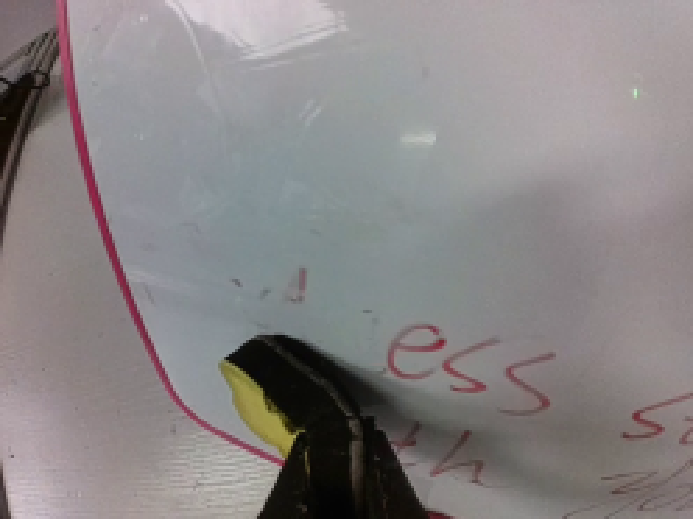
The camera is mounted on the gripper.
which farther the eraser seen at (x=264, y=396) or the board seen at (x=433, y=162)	the eraser
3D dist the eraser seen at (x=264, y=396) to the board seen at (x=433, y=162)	7.1 cm
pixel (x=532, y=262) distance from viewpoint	6.9 cm
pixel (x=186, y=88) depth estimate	7.9 cm
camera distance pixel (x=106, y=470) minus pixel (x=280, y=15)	11.4 cm
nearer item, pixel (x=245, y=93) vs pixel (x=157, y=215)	pixel (x=245, y=93)
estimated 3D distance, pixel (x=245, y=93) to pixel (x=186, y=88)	1.8 cm
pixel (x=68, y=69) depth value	9.1 cm
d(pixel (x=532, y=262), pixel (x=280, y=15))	7.1 cm
